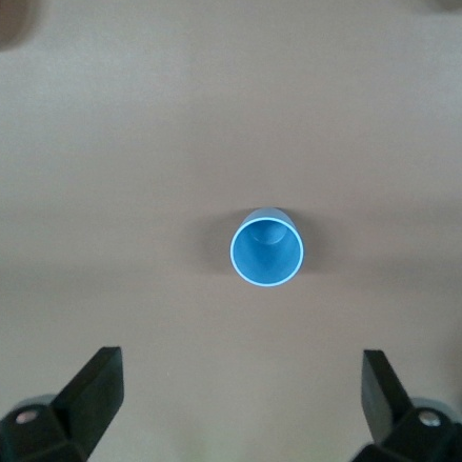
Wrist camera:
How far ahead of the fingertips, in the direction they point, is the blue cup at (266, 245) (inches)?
14.7 inches in the pointing direction.
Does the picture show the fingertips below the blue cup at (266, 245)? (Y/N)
Y.
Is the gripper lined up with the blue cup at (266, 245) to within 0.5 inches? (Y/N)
N
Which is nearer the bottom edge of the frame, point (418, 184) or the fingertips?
The fingertips are closer to the bottom edge than point (418, 184).
